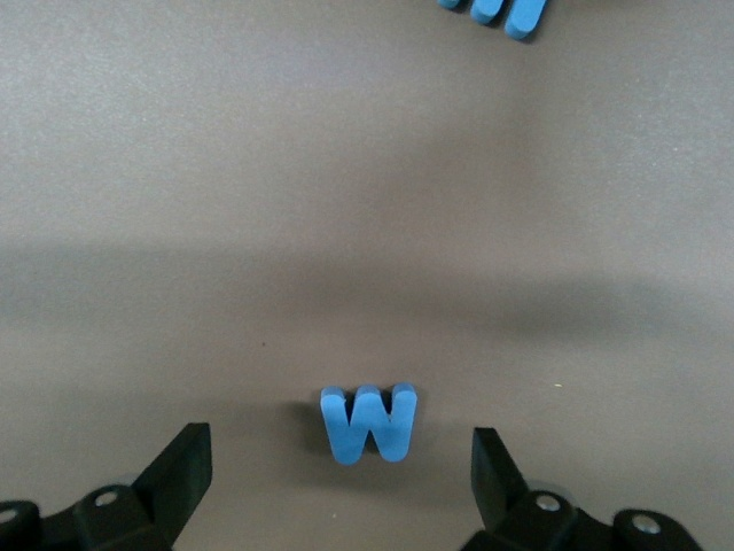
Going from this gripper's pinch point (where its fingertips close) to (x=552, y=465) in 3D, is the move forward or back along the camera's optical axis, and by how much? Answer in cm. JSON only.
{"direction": "forward", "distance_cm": 2.9}

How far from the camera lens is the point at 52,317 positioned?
0.560 feet

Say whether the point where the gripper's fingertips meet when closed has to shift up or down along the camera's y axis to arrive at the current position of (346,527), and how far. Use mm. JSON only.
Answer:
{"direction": "down", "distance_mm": 46}

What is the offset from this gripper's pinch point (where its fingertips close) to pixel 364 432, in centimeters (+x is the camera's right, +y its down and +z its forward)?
(0.8, -0.1, 1.4)

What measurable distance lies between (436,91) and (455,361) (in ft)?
0.344

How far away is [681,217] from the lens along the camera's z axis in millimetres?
176

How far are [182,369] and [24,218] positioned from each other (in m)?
0.080

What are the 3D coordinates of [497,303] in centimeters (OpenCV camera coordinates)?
(5.1, 0.9, 17.9)

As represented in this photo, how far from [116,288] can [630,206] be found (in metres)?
0.203

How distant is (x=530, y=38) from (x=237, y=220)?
0.416ft

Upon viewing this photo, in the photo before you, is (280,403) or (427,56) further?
(280,403)

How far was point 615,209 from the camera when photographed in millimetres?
174

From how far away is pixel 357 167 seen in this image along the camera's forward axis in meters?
0.166

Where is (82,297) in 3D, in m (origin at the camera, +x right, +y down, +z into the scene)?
(-0.111, 0.007, 0.170)

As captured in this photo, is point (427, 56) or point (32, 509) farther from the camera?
point (427, 56)

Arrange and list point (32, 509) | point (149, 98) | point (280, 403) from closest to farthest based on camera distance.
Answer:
point (32, 509) → point (149, 98) → point (280, 403)

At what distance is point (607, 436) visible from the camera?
0.193 metres

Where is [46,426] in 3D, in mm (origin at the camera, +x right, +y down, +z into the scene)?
(-131, 59, 178)

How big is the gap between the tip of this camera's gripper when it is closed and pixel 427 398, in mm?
42

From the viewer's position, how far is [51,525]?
0.350ft

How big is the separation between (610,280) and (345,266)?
0.353ft

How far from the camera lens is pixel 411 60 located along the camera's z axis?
0.526 ft

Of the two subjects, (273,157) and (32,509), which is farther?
(273,157)

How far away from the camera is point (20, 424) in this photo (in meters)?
0.177

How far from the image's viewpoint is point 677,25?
162 millimetres

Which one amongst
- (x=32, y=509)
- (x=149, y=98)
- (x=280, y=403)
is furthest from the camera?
(x=280, y=403)

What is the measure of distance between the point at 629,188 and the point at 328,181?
0.384 feet
